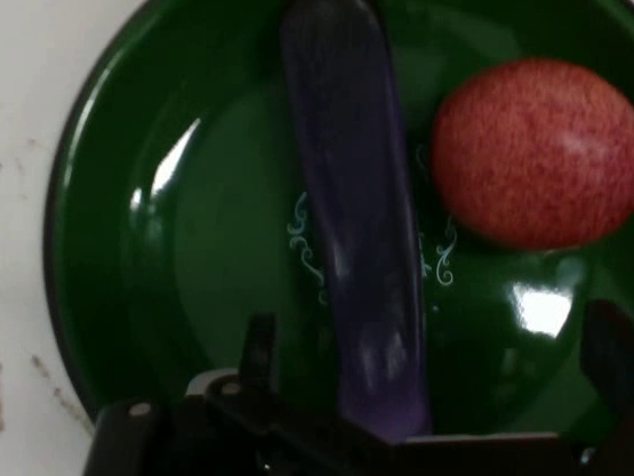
From where this photo was taken, how far away is the plate seen at column 122, row 261? Give it in cm.
25.4 centimetres
Tell me if the point at column 348, row 406 is nearer to the camera than 40 centimetres.
Yes
what's the real distance the point at column 210, row 169 to the point at column 178, row 322
Give it in cm.
5.9 centimetres
